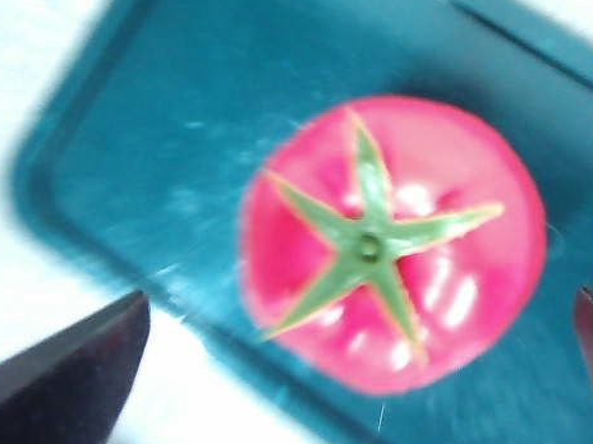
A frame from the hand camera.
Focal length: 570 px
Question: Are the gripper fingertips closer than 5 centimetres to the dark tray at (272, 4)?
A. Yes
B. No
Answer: B

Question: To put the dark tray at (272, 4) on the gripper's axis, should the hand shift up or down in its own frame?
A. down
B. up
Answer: B

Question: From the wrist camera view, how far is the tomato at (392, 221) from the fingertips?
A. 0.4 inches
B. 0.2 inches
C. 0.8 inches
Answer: C

